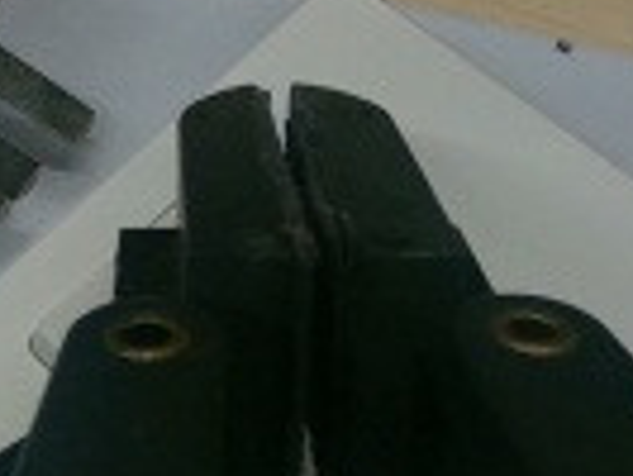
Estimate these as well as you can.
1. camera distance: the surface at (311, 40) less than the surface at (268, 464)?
Nope.
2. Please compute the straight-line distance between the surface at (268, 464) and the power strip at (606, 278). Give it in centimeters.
My estimate is 5.4 cm.
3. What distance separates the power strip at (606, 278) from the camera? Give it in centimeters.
Its depth is about 12.1 cm.
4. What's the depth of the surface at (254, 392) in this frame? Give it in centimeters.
Roughly 8.0 cm from the viewpoint.
